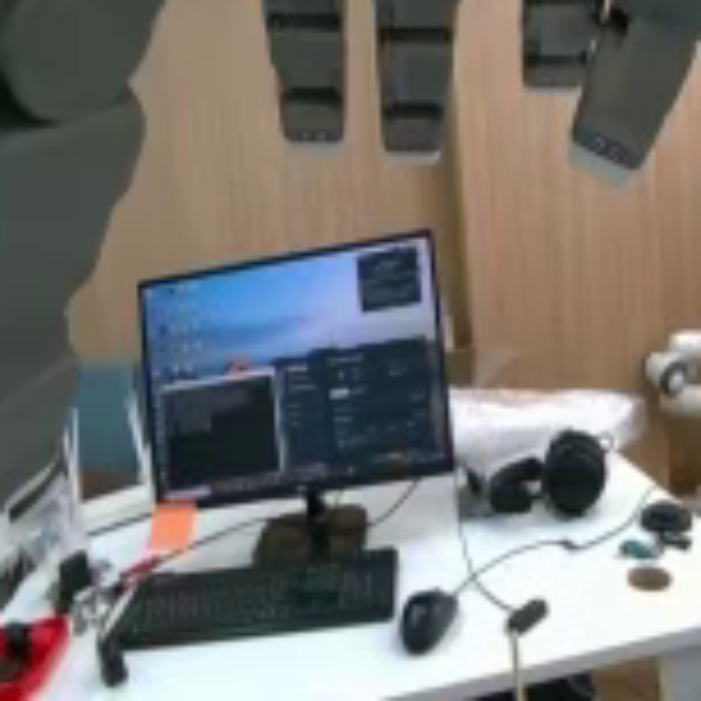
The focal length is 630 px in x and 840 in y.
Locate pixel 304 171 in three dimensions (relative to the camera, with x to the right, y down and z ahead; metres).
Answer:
(-0.204, -0.607, 2.816)

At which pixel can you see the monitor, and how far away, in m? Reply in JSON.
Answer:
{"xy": [295, 377], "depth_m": 1.123}

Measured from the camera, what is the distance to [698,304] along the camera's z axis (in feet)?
9.052

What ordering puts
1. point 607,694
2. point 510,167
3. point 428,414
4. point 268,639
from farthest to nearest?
point 510,167 > point 607,694 > point 428,414 > point 268,639

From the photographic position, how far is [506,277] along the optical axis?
2.636 meters

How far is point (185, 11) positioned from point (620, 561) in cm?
252.8

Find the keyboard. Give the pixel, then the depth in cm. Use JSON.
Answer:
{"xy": [254, 602], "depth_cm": 98.3}

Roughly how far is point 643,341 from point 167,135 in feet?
7.312

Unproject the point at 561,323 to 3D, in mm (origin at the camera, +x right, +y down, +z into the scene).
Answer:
(915, -91, 2687)

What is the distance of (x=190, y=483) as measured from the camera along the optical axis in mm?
1148

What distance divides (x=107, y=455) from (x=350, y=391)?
5.550ft

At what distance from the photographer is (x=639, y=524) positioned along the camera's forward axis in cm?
100.6

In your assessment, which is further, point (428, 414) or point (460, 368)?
point (460, 368)

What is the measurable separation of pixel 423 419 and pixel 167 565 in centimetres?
50.7

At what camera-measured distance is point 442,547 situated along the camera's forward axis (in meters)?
1.058

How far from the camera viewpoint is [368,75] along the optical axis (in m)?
2.773

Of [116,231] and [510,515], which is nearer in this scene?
[510,515]

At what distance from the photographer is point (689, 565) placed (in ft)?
2.906

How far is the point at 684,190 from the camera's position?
2.692m
